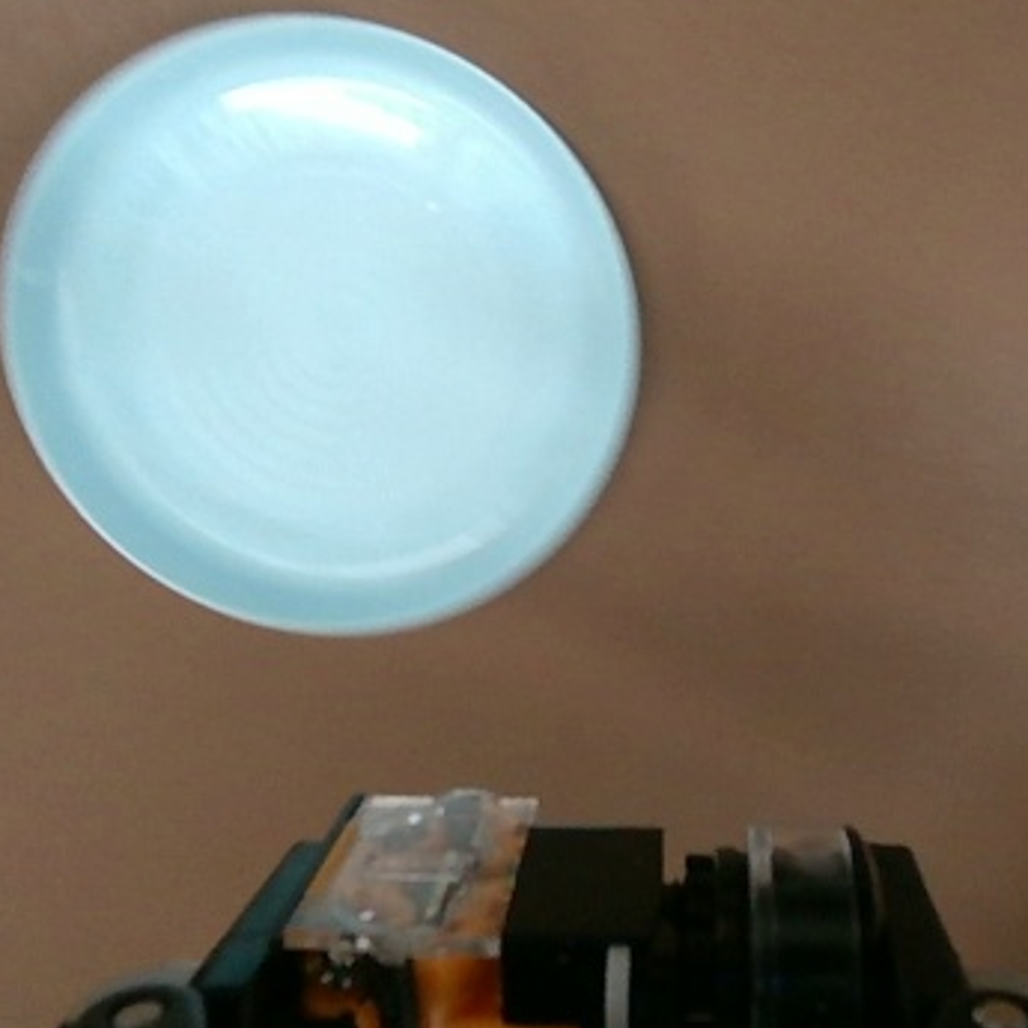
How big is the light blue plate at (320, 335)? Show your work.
Actual size ≈ 18.3 cm
Edges: (1, 323), (636, 323)
Size in pixels = 636 − 1 = 635 px
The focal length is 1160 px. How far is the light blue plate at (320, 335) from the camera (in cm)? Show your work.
Distance = focal length × actual size ÷ size in pixels = 1160 × 18.3 ÷ 635 = 33.4 cm
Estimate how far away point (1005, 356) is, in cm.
38.6
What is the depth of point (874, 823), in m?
0.43
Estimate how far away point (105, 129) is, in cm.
32.4
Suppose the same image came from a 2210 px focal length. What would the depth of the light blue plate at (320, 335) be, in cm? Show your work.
Distance = focal length × actual size ÷ size in pixels = 2210 × 18.3 ÷ 635 = 63.7 cm
